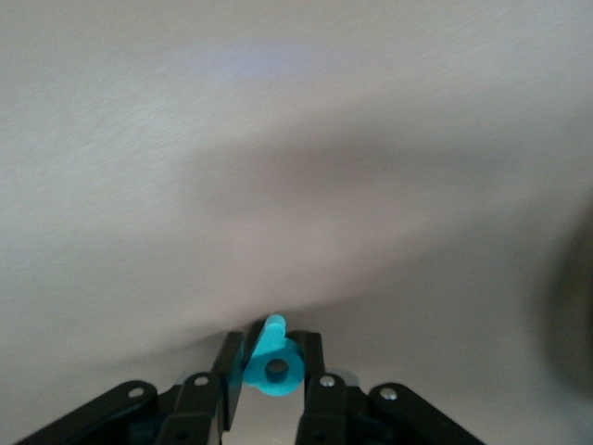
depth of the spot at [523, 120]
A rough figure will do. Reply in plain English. In this image, the depth of the spot at [523, 120] is roughly 15 centimetres.
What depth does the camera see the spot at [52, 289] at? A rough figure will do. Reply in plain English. The spot at [52, 289] appears at a camera distance of 16 centimetres.
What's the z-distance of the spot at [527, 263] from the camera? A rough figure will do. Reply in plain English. The estimated depth of the spot at [527, 263] from the camera is 16 centimetres.
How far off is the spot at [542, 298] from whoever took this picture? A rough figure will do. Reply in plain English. From the viewpoint of this photo, the spot at [542, 298] is 16 centimetres away.
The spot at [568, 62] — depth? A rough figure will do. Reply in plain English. The spot at [568, 62] appears at a camera distance of 14 centimetres.
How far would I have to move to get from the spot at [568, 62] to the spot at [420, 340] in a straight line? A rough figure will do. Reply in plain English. Straight-line distance, the spot at [568, 62] to the spot at [420, 340]: 13 centimetres.
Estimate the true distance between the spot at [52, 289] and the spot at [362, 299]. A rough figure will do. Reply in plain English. The actual distance between the spot at [52, 289] and the spot at [362, 299] is close to 14 centimetres.
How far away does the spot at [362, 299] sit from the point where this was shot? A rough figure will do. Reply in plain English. The distance from the camera to the spot at [362, 299] comes out to 16 centimetres.
